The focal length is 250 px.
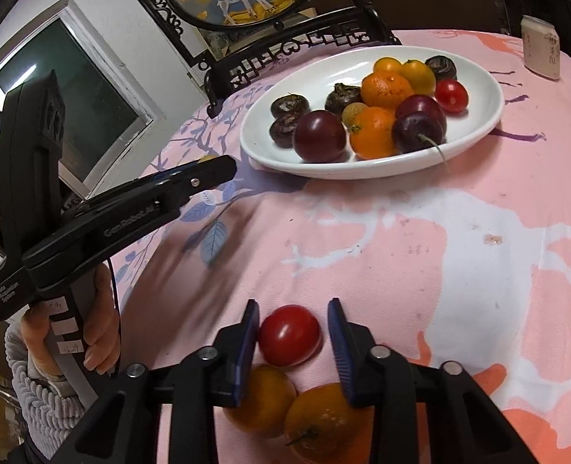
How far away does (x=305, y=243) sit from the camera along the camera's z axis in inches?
6.27

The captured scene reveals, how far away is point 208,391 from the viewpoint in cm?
6.2

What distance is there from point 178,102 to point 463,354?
4.964 feet

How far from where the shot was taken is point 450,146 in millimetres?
106

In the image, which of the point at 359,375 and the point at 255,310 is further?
the point at 255,310

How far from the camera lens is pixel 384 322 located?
109 mm

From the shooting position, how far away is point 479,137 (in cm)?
10.4

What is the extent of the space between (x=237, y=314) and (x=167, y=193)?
0.087 meters

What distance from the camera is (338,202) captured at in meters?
0.166

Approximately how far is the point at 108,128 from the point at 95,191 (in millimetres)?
354

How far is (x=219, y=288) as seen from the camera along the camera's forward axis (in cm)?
17.1

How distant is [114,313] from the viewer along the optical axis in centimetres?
13.1

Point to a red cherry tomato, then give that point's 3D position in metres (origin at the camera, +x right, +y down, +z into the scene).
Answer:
[289, 335], at (0.001, 0.048, 0.107)

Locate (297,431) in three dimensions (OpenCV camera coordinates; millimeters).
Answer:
(4, 73, 68)

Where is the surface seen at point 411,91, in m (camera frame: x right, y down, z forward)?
(0.102, -0.118, 0.160)

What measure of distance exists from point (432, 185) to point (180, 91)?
57.13 inches

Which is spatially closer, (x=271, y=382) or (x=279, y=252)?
(x=271, y=382)

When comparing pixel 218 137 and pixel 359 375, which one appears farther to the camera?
pixel 218 137
